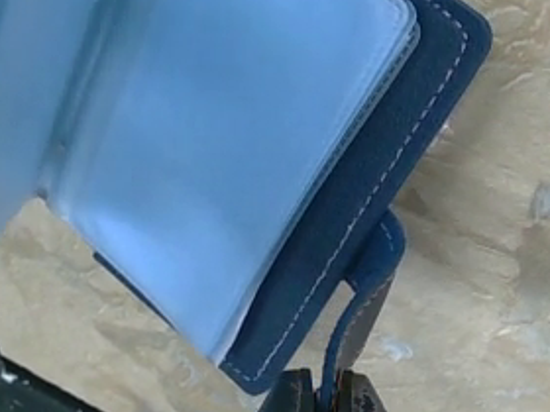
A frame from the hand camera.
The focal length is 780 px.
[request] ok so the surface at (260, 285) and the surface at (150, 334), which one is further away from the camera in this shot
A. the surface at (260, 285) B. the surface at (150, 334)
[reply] B
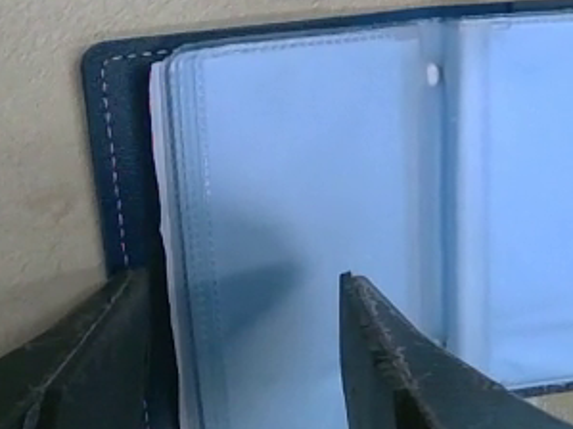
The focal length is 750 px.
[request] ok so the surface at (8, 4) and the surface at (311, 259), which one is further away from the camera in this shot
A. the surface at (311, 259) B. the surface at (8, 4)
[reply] A
